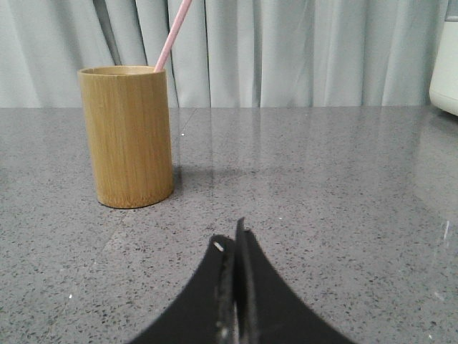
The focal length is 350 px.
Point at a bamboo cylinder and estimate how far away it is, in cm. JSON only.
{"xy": [129, 137], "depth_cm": 32.4}
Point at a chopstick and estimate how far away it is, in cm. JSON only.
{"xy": [173, 34], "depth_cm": 32.9}
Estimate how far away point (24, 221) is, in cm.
33.7
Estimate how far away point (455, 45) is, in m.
0.574
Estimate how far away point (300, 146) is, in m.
0.518
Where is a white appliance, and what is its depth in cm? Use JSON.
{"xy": [445, 60], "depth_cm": 60.0}
